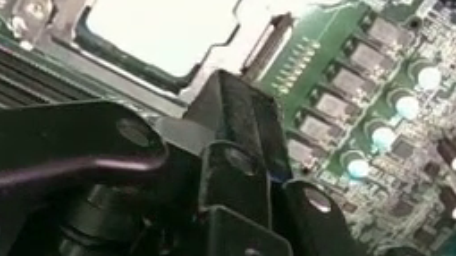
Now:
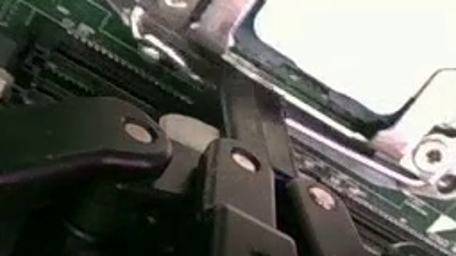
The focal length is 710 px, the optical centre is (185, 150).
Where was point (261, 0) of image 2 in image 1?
[89, 8]
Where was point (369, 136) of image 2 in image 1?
[176, 93]
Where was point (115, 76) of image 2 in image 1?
[5, 61]
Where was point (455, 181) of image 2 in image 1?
hidden
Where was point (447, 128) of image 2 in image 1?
hidden
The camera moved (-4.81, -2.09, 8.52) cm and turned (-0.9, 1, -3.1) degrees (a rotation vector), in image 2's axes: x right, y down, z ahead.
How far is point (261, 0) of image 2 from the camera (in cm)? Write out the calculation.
In image 1: (89, 8)
Lens distortion: small
With the camera's turn undone = (89, 8) rotated by (0.9, -1, 3.1) degrees = (84, -9)
Shift in x = 84 − 261 = -177 px
Pixels from centre = 84 − 185 = -101 px
Depth = (focal length × move right − pixels from centre × move ahead) / shift = (710 × (-4.81) − (-101) × 8.52) / (-177) = (-3415.1 − (-860.52)) / (-177) = -2554.58 / (-177) = 14.4 cm
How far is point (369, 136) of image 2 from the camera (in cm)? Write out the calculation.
In image 1: (176, 93)
Lens distortion: small
With the camera's turn undone = (176, 93) rotated by (0.9, -1, 3.1) degrees = (167, 81)
Shift in x = 167 − 369 = -202 px
Pixels from centre = 167 − 185 = -18 px
Depth = (focal length × move right − pixels from centre × move ahead) / shift = (710 × (-4.81) − (-18) × 8.52) / (-202) = (-3415.1 − (-153.36)) / (-202) = -3261.74 / (-202) = 16.1 cm
